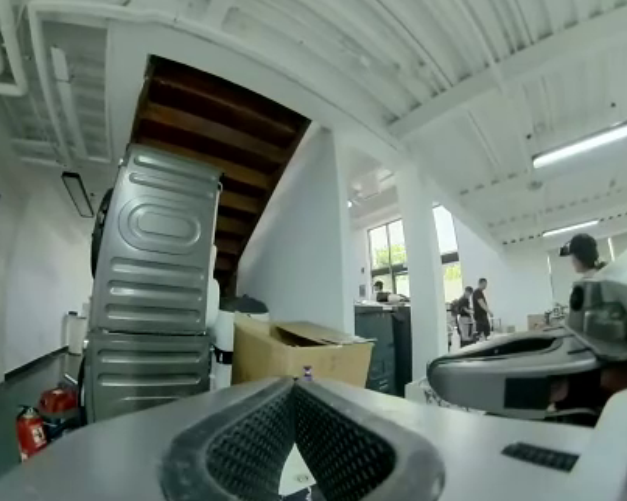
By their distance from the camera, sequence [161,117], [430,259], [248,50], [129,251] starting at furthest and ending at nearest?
1. [430,259]
2. [161,117]
3. [248,50]
4. [129,251]

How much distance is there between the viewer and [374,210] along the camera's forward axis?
5137mm

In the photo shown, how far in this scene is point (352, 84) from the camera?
62.40 inches

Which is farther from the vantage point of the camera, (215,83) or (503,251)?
(503,251)

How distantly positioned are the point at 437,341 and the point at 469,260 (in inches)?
192.17

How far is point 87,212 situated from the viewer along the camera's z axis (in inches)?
96.30

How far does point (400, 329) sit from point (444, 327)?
0.365 metres

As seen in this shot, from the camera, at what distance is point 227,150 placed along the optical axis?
1.731 m

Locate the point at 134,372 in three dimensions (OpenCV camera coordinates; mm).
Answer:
(-675, 464, 673)

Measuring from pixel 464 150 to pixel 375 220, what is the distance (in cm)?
291.6

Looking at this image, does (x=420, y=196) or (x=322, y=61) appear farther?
(x=420, y=196)

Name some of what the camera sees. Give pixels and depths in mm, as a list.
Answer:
- ribbed metal cabinet (153, 285): 800 mm

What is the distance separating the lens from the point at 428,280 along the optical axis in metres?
1.816

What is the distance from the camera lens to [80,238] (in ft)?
9.628

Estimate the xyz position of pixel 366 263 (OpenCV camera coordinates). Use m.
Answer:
(1.198, 0.292, 5.273)

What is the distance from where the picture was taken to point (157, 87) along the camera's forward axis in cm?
120.4

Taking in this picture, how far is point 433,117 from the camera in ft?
5.438

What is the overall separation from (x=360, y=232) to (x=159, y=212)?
191.41 inches
